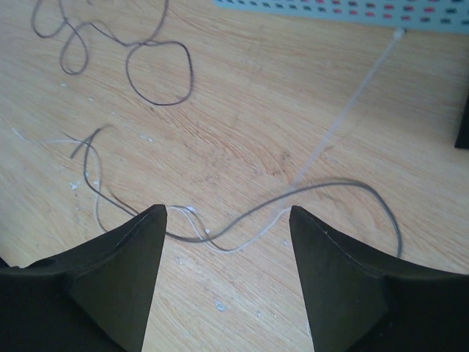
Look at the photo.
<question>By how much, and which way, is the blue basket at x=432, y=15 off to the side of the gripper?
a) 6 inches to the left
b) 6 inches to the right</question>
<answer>b</answer>
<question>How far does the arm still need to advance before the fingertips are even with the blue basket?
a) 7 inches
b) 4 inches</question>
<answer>a</answer>
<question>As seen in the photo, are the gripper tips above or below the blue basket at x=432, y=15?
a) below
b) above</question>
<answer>a</answer>
